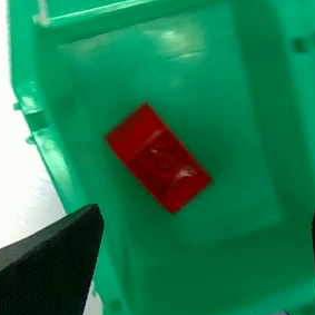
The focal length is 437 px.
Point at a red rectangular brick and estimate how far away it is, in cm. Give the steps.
Pixel: (159, 157)
Edges: (125, 121), (192, 199)
Size in pixels = sqrt((192 - 125)**2 + (199 - 121)**2) = 103 px
True size ~ 5.8 cm
Depth = focal length * true size / size in pixels = 437 * 5.8 / 103 = 24.6 cm
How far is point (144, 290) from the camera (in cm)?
24.6
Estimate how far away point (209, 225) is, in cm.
28.0
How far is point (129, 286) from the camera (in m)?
0.216
